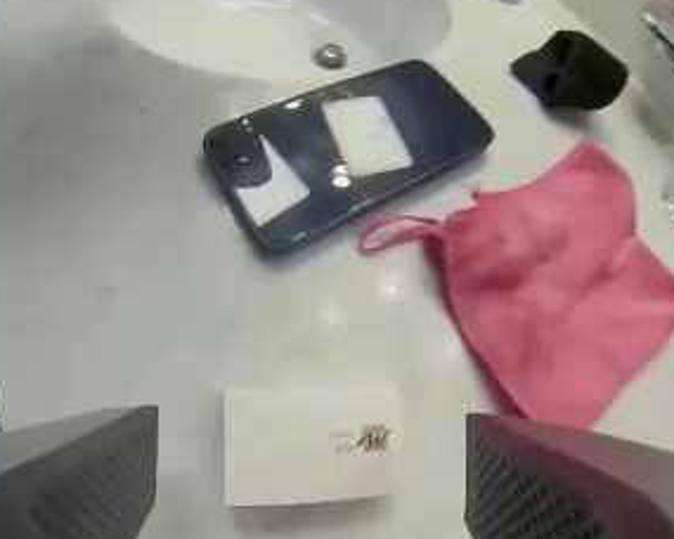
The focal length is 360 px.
Operator: Would you say the point at column 3, row 171 or the point at column 102, row 436 is farther from the camera?
Robot: the point at column 3, row 171
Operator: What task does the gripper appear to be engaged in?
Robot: The gripper appears to be approaching a small white box, possibly to pick it up.
Operator: Can you tell how far the glossy pale counter seen at column 147, row 313 is from the camera in cm?
Robot: 15.0 centimeters
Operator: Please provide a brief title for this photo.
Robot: Gripper Above a Sink Counter
Operator: Roughly how far is the glossy pale counter seen at column 147, row 313 from the point at column 306, row 126 in the actual scene in cm?
Robot: 12.7 centimeters
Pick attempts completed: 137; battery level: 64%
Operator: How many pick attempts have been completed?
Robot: A total of 137 pick attempts have been completed.
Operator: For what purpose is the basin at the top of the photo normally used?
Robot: It is normally used for washing hands or other items with water.
